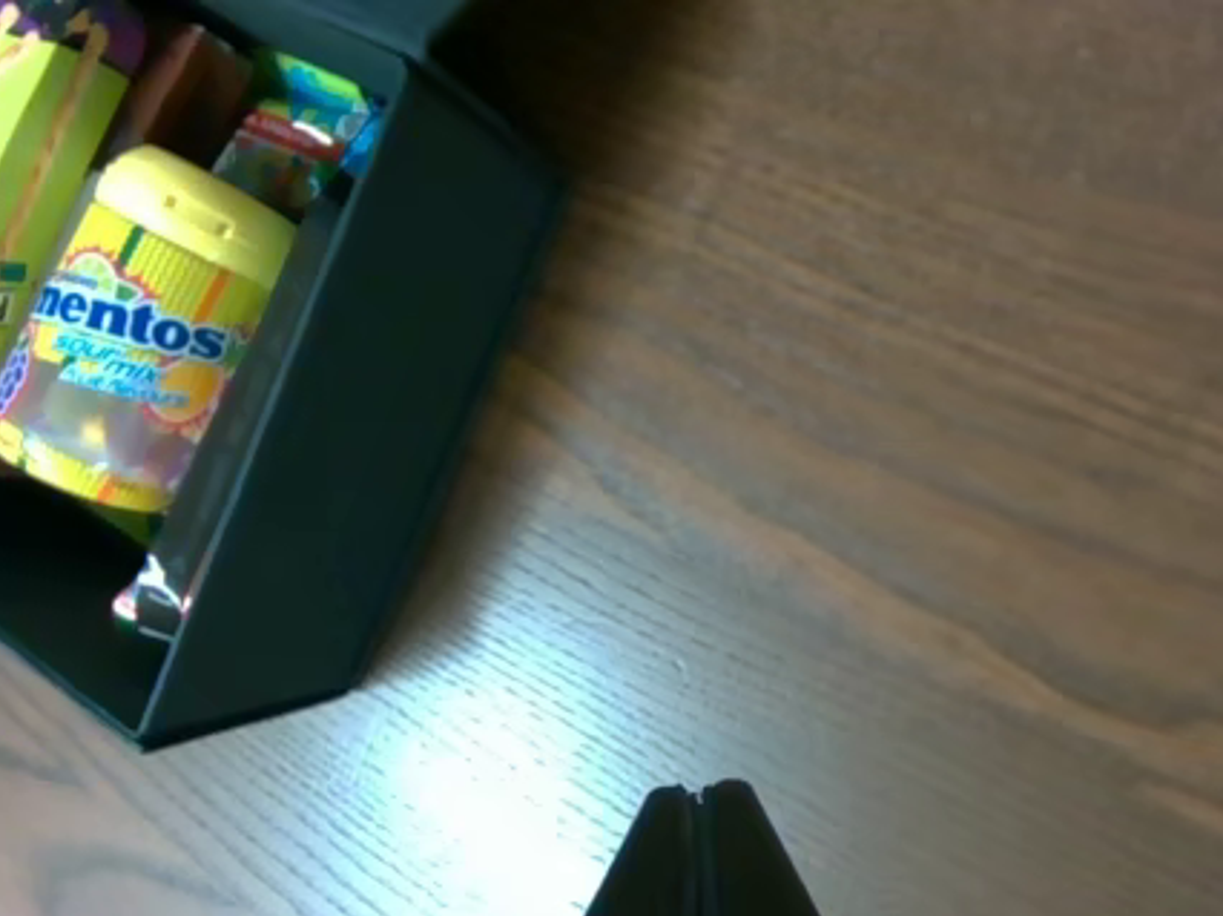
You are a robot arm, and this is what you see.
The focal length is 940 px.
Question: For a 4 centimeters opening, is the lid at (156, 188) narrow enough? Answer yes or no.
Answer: yes

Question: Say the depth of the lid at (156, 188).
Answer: about 24 centimeters

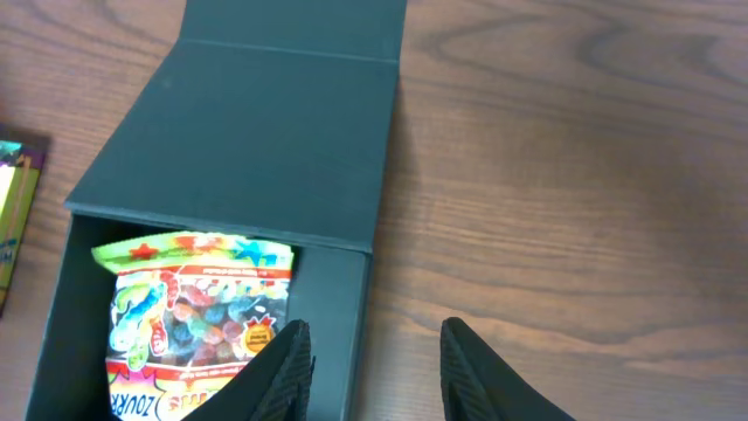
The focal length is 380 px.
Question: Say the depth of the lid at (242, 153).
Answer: about 27 centimeters

